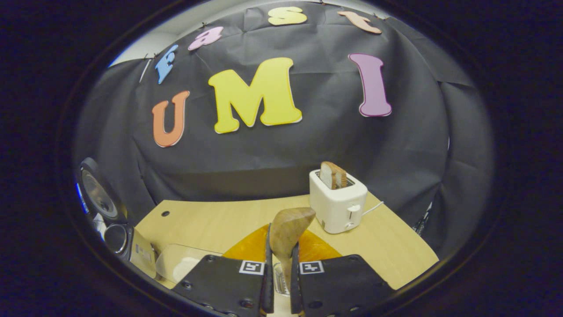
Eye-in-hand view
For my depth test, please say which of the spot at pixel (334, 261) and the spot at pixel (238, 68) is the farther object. the spot at pixel (238, 68)
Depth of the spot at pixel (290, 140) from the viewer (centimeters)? 49.9 cm
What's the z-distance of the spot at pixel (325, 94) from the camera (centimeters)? 41.1 cm
